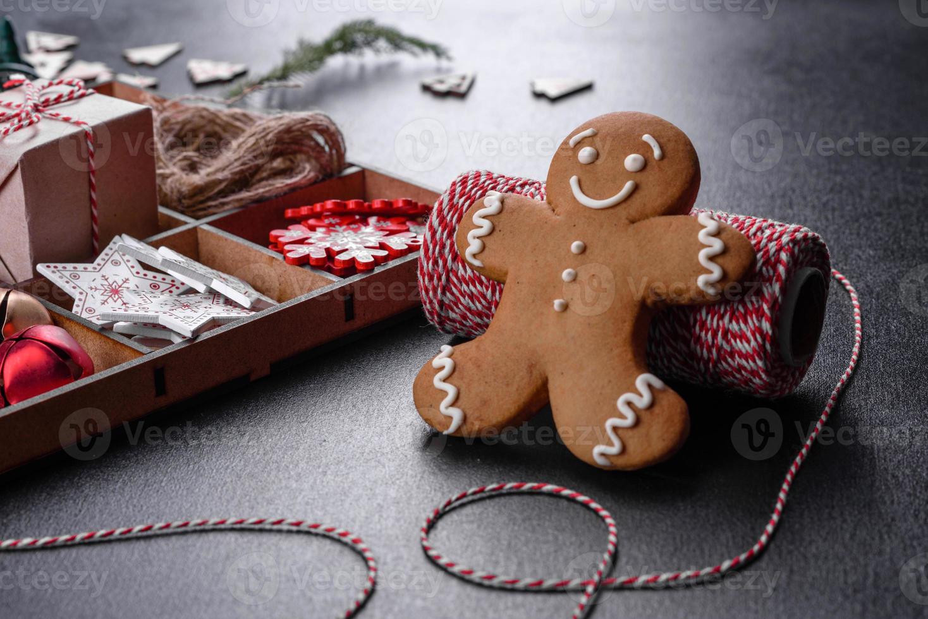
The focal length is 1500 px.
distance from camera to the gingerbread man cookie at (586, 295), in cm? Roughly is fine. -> Depth: 38cm.
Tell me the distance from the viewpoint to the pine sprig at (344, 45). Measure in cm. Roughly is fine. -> Estimated at 71cm.
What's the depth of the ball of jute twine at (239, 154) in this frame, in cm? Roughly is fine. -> About 51cm from the camera.
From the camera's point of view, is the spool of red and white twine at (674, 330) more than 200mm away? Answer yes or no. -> Yes
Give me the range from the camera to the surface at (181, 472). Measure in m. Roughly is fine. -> It's roughly 0.38m from the lens.
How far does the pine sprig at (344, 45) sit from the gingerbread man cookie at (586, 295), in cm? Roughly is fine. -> ~37cm
